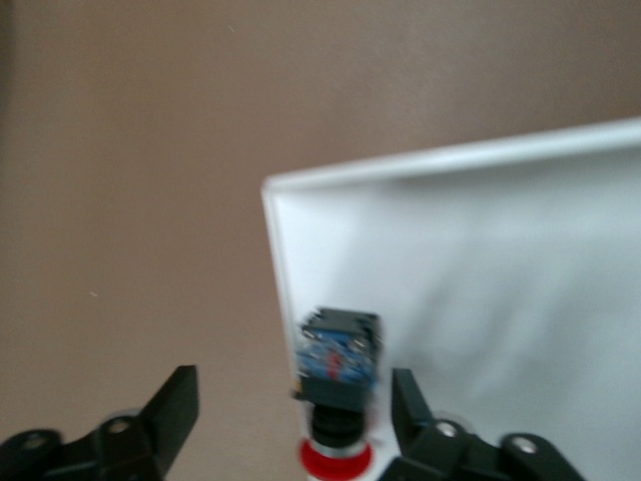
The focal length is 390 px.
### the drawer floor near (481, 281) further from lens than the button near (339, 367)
yes

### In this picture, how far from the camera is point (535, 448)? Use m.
Depth: 0.098 metres.

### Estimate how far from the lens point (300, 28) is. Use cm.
Looks like 31.3 centimetres.

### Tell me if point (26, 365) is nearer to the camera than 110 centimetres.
yes

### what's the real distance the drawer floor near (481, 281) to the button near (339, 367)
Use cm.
Close to 11.4 centimetres.

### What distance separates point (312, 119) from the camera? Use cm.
Approximately 32.6 centimetres.

